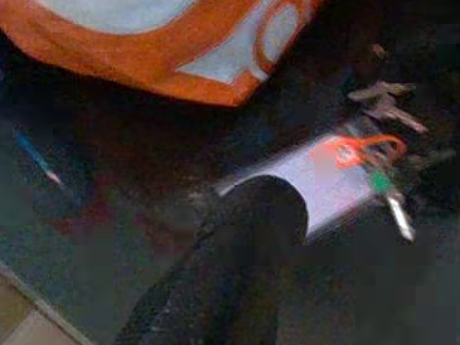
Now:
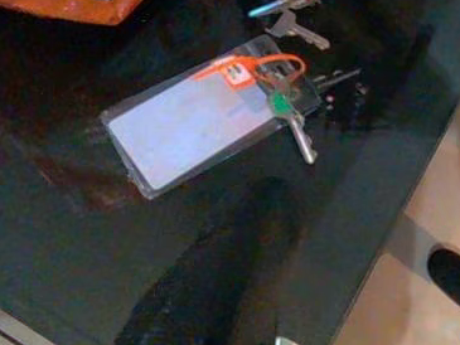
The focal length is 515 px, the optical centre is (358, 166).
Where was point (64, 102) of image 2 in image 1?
[186, 175]
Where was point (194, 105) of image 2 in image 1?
[302, 181]
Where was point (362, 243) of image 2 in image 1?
[457, 322]
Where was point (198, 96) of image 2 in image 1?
[305, 173]
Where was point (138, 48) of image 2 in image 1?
[251, 127]
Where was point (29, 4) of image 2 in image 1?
[168, 88]
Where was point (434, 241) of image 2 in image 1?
out of view
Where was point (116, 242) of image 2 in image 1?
hidden
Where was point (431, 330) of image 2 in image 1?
out of view
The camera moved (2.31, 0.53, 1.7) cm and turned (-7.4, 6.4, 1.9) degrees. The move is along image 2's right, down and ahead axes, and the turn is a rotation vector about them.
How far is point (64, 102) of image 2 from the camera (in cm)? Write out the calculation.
In image 1: (186, 175)
Lens distortion: small
Without the rotation = (186, 175) rotated by (7.4, -6.4, -1.9) degrees = (117, 114)
Parallax in x = 117 - 64 = 53 px
Pixels from centre = 117 - 358 = -241 px
Depth = (focal length × move right - pixels from centre × move ahead) / parallax = (515 × 2.31 - (-241) × 1.7) / 53 = (1189.65 - (-409.7)) / 53 = 1599.35 / 53 = 30.2 cm
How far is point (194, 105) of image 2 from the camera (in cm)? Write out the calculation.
In image 1: (302, 181)
Lens distortion: small
Without the rotation = (302, 181) rotated by (7.4, -6.4, -1.9) degrees = (242, 117)
Parallax in x = 242 - 194 = 48 px
Pixels from centre = 242 - 358 = -116 px
Depth = (focal length × move right - pixels from centre × move ahead) / parallax = (515 × 2.31 - (-116) × 1.7) / 48 = (1189.65 - (-197.2)) / 48 = 1386.85 / 48 = 28.9 cm
